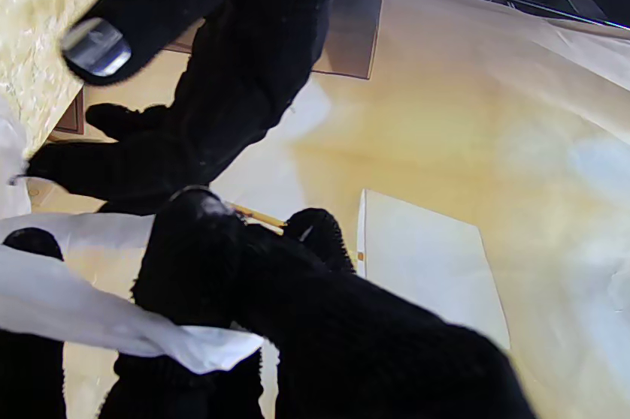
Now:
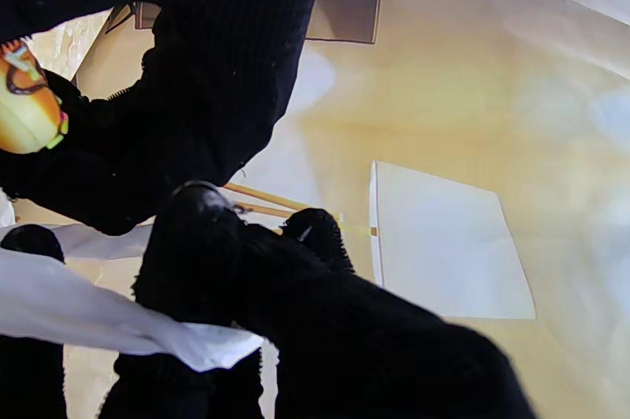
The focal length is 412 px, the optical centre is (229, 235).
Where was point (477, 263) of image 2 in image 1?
[457, 291]
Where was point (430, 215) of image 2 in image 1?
[414, 243]
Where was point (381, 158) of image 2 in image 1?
[370, 187]
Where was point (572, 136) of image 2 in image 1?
[550, 178]
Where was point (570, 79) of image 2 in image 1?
[550, 125]
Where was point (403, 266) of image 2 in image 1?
hidden
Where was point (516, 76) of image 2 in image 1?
[500, 118]
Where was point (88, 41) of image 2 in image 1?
hidden
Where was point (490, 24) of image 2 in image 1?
[478, 69]
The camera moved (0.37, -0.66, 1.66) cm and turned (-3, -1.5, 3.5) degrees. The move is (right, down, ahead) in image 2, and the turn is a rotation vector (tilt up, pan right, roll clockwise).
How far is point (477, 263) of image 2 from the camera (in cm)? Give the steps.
Match in image 1: (457, 291)
Lens distortion: small
With the camera's turn undone = (457, 291) rotated by (3, 1.5, -3.5) degrees = (473, 255)
Shift in y = 255 - 263 = -8 px, too small to triangulate
Estimated depth: about 45.1 cm
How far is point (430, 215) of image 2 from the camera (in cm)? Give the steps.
Match in image 1: (414, 243)
Lens distortion: small
With the camera's turn undone = (414, 243) rotated by (3, 1.5, -3.5) degrees = (427, 210)
Shift in y = 210 - 215 = -5 px, too small to triangulate
Estimated depth: about 48.0 cm
